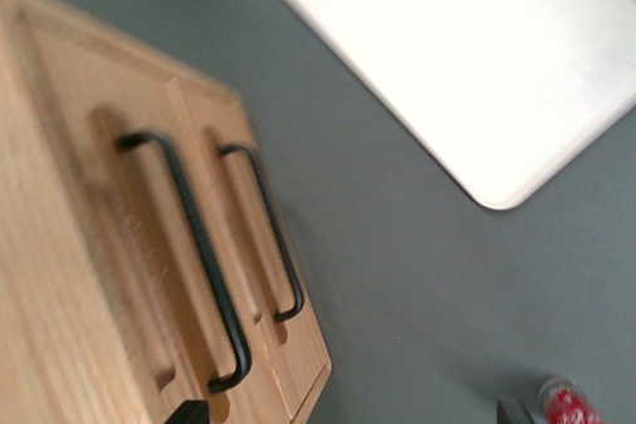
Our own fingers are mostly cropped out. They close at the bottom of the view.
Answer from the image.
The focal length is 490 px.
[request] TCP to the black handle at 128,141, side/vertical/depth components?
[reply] 14.0 centimetres left, 9.6 centimetres up and 14.7 centimetres forward, relative to the hand.
